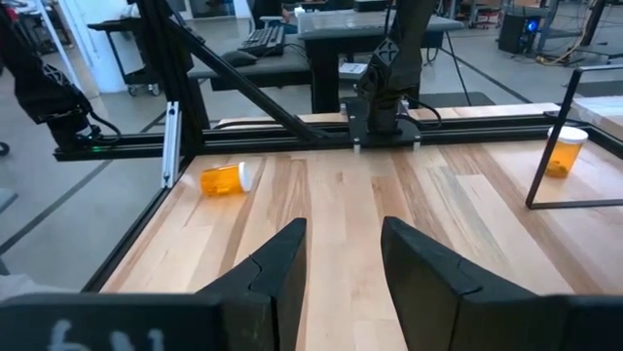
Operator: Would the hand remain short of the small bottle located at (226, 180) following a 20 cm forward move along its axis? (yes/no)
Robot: Yes
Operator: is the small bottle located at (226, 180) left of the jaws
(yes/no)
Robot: Yes
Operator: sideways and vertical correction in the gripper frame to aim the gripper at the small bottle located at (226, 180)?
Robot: Left by 14.6 cm, down by 11.7 cm
